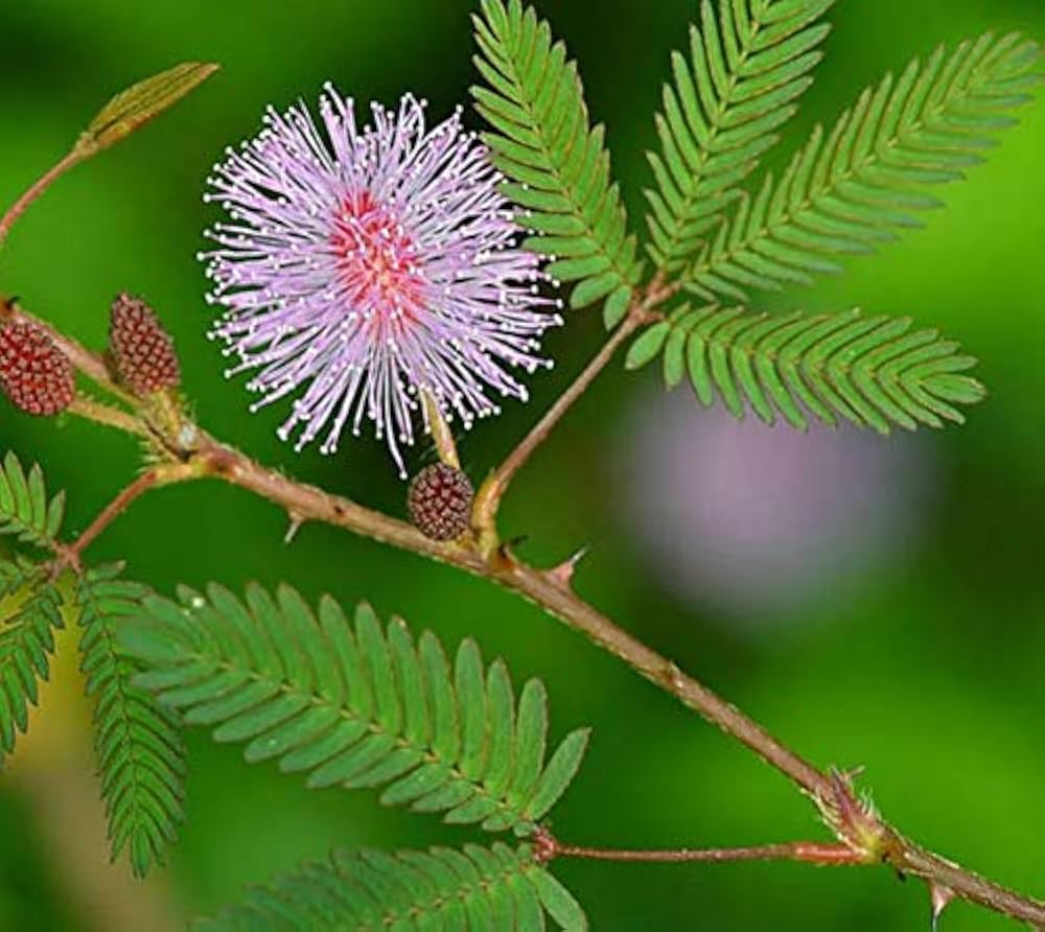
<question>Can you tell whether the pink pompom flower near (373, 273) is broader than 49 millimeters? Write 1 for yes and 0 for no.</question>
<answer>0</answer>
<question>How broad is the green leaflet near (355, 704)?</question>
<answer>About 10 millimeters, judging by the image.</answer>
<question>Measure the hairy stem near (709, 855) for me, longest side.</question>
<answer>Probably 19 millimeters.</answer>
<question>how far the pink pompom flower near (373, 273) from the hairy stem near (709, 855)</question>
<answer>Looks like 42 millimeters.</answer>
<question>How long is the green leaflet near (355, 704) in actual size?</question>
<answer>It comes to about 26 millimeters.</answer>
